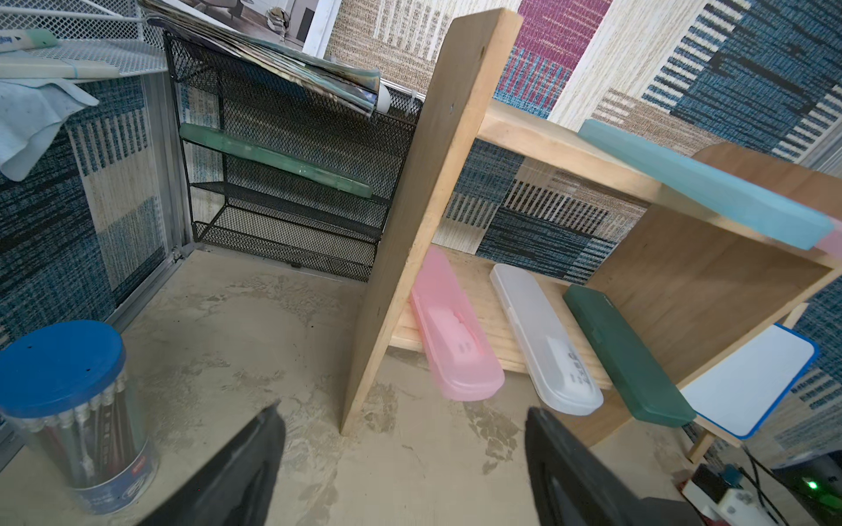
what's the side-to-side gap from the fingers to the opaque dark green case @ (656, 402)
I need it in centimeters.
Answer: right: 28.0 centimeters
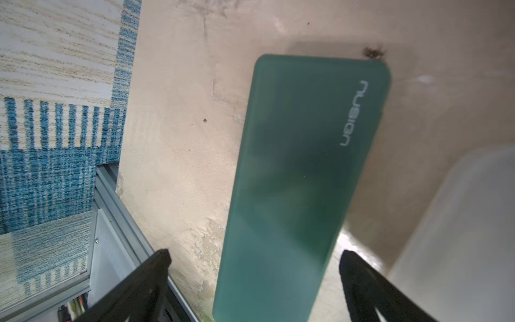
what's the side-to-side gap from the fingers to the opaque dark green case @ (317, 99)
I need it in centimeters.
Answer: right: 3.0 centimeters
